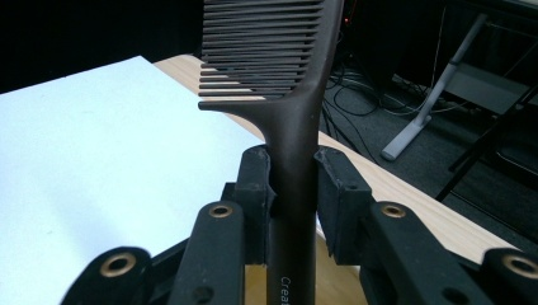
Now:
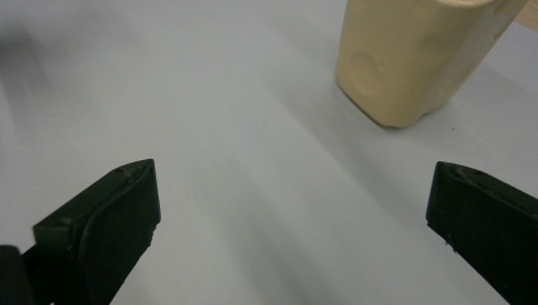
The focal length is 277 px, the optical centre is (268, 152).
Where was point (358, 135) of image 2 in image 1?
out of view
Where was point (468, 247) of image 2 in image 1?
on the gripper
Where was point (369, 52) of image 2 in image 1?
out of view
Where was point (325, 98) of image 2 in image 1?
out of view
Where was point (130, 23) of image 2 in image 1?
out of view
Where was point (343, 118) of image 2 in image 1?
out of view
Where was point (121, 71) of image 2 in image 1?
out of view
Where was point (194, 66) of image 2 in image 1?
out of view
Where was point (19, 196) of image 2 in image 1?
out of view
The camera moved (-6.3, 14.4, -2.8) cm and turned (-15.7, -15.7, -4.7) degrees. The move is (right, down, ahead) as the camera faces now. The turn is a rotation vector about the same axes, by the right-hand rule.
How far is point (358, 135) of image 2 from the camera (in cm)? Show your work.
Same point in image 1: out of view, so can't triangulate
Depth by eye ≈ 22.5 cm
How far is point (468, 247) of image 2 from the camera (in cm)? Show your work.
Same point in image 1: it moves with the camera, so can't triangulate
Depth by eye ≈ 7.5 cm
